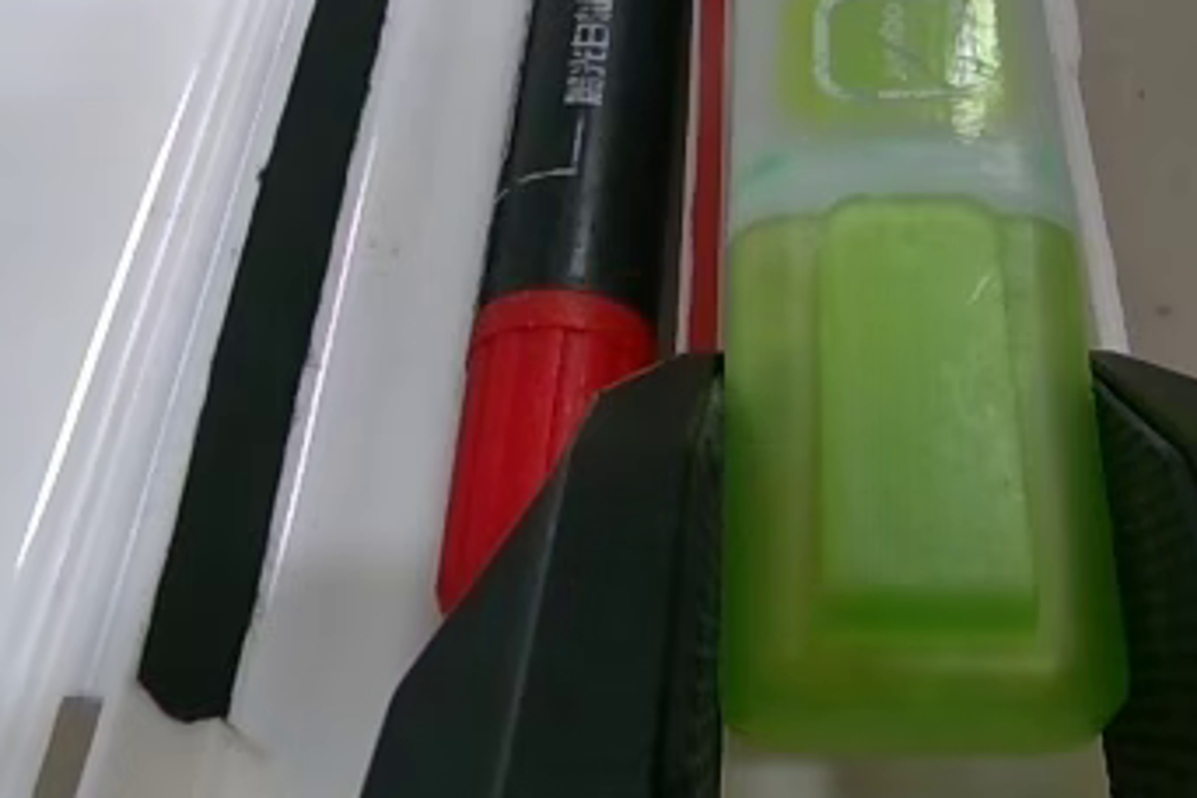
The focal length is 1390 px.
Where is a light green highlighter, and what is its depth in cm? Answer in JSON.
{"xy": [922, 603], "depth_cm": 8.3}
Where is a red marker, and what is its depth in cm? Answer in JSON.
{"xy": [579, 225], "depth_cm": 12.3}
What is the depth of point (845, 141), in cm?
10.5
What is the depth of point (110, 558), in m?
0.127
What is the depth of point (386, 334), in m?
0.153
